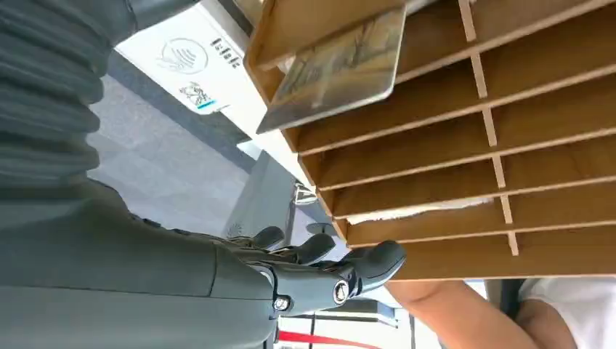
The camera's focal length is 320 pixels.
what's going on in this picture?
a dark robot hand is reaching toward a brown slotted holder with a thin card poking out of it, while a person's arm is visible behind the holder.
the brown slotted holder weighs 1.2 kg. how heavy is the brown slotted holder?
1.2 kg
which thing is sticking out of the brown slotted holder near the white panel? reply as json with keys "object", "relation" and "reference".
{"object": "thin card", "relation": "partly in", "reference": "brown slotted holder"}
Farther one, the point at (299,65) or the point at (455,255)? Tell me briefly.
the point at (455,255)
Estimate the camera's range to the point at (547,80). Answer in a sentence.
I'd say 0.131 m.
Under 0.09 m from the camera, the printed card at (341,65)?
no
